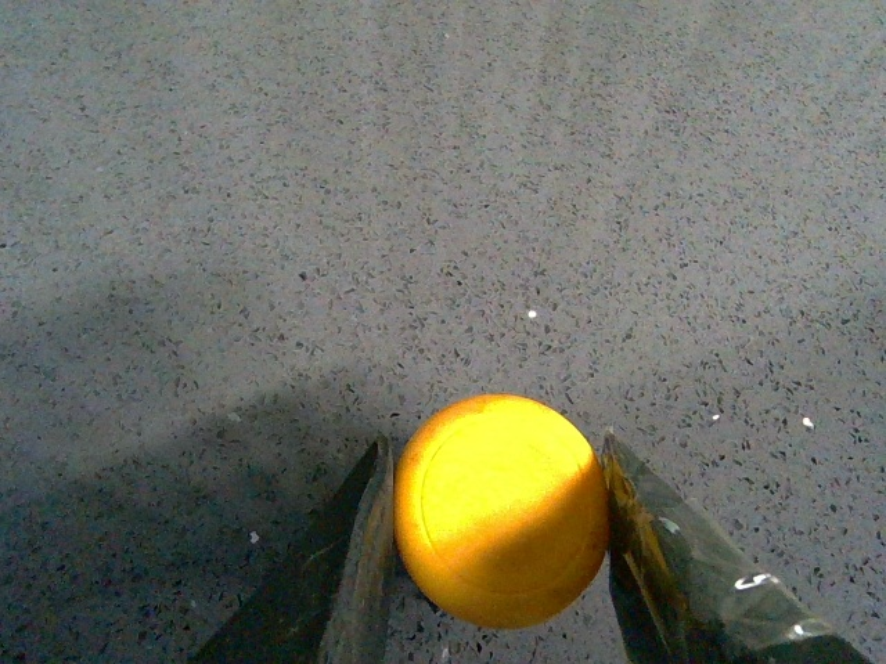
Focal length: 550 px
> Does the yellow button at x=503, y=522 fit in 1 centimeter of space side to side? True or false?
False
